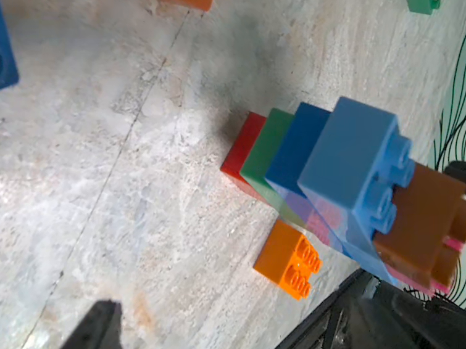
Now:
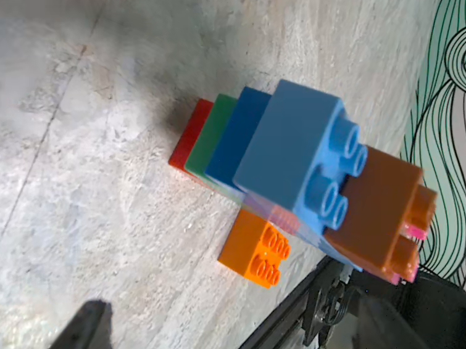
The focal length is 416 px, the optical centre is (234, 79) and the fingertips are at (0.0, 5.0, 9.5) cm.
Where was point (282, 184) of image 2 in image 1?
[345, 187]
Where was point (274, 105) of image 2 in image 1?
[335, 119]
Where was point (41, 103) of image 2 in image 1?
[128, 106]
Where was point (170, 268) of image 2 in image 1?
[213, 270]
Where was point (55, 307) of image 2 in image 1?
[120, 293]
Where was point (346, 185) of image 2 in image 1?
[395, 194]
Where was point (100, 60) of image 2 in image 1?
[175, 71]
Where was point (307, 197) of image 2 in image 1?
[366, 200]
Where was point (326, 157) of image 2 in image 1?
[381, 167]
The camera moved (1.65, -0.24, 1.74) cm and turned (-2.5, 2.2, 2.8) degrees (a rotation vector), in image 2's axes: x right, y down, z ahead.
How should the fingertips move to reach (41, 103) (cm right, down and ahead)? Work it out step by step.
In image 1: (128, 106)
Lens distortion: small
Without the rotation = (128, 106) rotated by (2.5, -2.2, -2.8) degrees = (112, 94)
Parallax in x = 112 − 41 = 71 px
Pixels from centre = 112 − 234 = -122 px
Depth = (focal length × move right − pixels from centre × move ahead) / parallax = (416 × 1.65 − (-122) × 1.74) / 71 = (686.4 − (-212.28)) / 71 = 898.68 / 71 = 12.7 cm
Right of the camera = (x − centre x) × depth / focal length = (41 − 234) × 12.7 / 416 = -5.9 cm
Down from the camera = (y − centre y) × depth / focal length = (103 − 79) × 12.7 / 416 = 0.7 cm
From the fingertips = (right, down, depth) − fingertips = (-5.9, 0.7, 12.7) − (0.0, 5.0, 9.5) = (-5.9, -4.3, 3.2) cm
Between the fingers? no
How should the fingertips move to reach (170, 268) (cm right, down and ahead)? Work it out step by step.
In image 1: (213, 270)
Lens distortion: small
Without the rotation = (213, 270) rotated by (2.5, -2.2, -2.8) degrees = (206, 250)
Parallax in x = 206 − 170 = 36 px
Pixels from centre = 206 − 234 = -28 px
Depth = (focal length × move right − pixels from centre × move ahead) / parallax = (416 × 1.65 − (-28) × 1.74) / 36 = (686.4 − (-48.72)) / 36 = 735.12 / 36 = 20.4 cm
Right of the camera ≈ -3.2 cm
Down from the camera ≈ 8.7 cm
From the fingertips = (right, down, depth) − fingertips = (-3.2, 8.7, 20.4) − (0.0, 5.0, 9.5) = (-3.2, 3.7, 10.9) cm
Between the fingers? no
